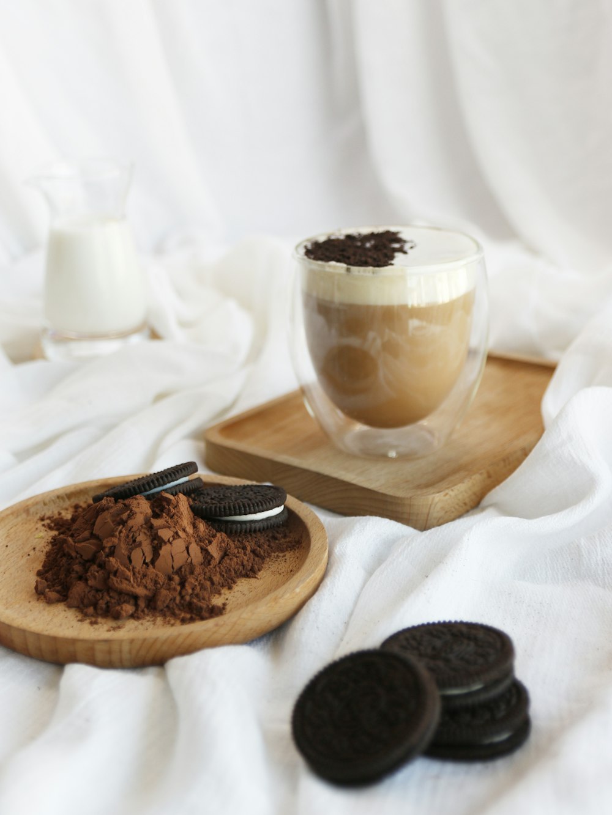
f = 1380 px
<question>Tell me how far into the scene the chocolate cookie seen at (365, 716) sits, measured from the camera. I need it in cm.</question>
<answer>41.5</answer>
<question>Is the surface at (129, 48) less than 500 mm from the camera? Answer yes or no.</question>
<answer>No.</answer>
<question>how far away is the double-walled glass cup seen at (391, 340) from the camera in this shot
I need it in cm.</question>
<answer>58.2</answer>
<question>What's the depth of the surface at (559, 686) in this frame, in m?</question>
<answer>0.450</answer>
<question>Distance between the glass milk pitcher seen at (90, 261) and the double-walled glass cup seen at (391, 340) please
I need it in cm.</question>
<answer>21.9</answer>
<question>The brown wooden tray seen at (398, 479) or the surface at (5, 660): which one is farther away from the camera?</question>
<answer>brown wooden tray seen at (398, 479)</answer>
